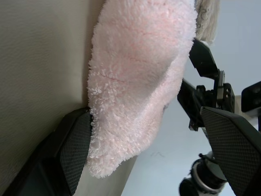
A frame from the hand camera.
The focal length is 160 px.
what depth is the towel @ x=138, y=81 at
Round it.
8 centimeters
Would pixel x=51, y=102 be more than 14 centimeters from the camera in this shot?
no
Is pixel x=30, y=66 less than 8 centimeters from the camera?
yes
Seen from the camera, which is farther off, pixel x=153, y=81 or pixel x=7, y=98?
pixel x=153, y=81
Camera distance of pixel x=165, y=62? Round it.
8 centimeters
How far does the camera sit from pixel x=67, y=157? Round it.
6 centimeters
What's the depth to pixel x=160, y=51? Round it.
8 centimeters
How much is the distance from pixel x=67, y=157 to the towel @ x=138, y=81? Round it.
5 centimeters
